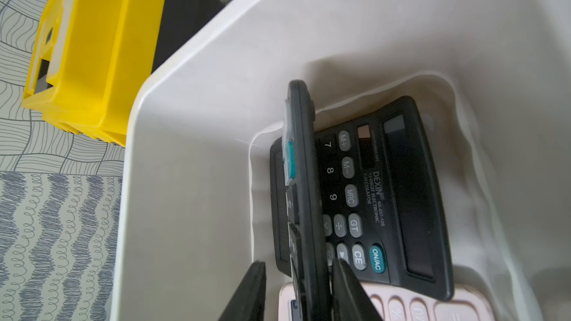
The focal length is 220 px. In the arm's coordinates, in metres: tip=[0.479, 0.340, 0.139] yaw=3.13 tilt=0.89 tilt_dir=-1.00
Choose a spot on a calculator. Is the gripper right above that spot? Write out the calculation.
Calculator: pixel (381, 217)
Going straight down, the gripper lands at: (361, 245)
Gap right in the picture ≈ 0.017 m
Gap up in the picture ≈ 0.019 m
Picture right, in the arm's axes = (cos(yaw), sin(yaw)) = (cos(3.13), sin(3.13)) = (-1.000, 0.012)
Picture up, in the arm's axes = (-sin(yaw), cos(yaw)) = (-0.012, -1.000)
Move = gap right * picture right + gap up * picture up = 0.017 * (-1.000, 0.012) + 0.019 * (-0.012, -1.000) = (-0.017, -0.019) m
Goal = tip + move = (0.479, 0.340) + (-0.017, -0.019) = (0.462, 0.321) m
Length of the move = sqrt((-0.017)^2 + (-0.019)^2) = 0.025 m
Lined up (within 0.02 m)? 0.025 >= 0.02, so no
